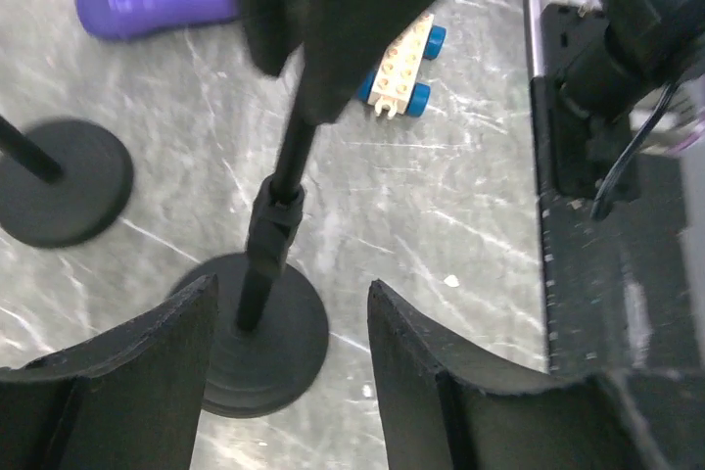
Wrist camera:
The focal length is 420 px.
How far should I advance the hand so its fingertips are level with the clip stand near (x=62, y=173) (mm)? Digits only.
160

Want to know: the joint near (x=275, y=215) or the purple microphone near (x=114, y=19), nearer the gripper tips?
joint

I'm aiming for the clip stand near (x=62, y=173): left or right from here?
left

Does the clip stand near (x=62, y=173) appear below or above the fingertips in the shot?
above

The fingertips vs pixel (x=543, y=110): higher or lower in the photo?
lower

